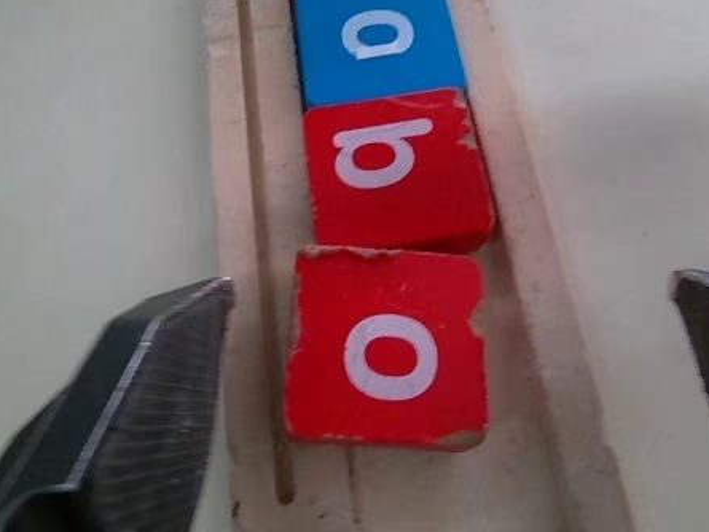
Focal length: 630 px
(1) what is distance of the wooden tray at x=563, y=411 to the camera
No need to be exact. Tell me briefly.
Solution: 10 centimeters.
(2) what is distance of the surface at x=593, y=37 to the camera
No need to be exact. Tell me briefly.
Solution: 14 centimeters.
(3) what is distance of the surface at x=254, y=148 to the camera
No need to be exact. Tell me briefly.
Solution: 12 centimeters.
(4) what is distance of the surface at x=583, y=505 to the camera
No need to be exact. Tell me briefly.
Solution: 9 centimeters.
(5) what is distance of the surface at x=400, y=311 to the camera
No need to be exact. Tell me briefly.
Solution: 10 centimeters.
